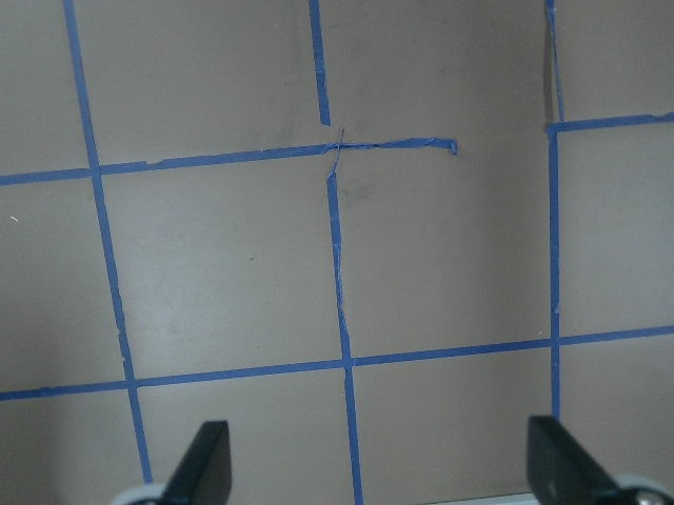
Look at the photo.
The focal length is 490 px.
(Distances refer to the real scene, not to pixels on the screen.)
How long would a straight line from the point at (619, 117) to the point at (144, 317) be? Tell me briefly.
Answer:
approx 553 millimetres
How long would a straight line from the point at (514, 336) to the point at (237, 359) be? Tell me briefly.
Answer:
approx 314 millimetres
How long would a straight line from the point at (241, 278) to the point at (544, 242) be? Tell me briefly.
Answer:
approx 334 millimetres
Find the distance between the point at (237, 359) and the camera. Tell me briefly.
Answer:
Approximately 549 millimetres.
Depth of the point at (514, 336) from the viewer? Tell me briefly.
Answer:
Somewhere near 554 millimetres.
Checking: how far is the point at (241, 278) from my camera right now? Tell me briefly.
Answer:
Close to 533 millimetres.
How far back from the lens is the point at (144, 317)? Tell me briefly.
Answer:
Approximately 537 millimetres.
